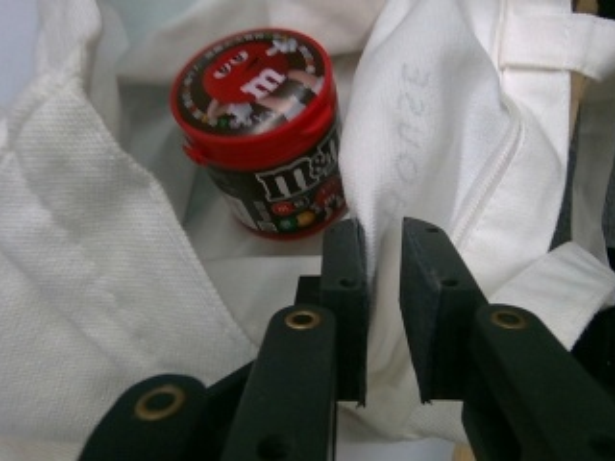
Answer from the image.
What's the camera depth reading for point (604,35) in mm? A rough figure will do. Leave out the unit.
186
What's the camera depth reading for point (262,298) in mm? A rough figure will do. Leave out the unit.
191
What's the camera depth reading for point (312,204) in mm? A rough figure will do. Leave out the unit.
189
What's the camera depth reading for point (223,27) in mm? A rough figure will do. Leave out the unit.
219
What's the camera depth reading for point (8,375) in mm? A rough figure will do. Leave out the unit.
103
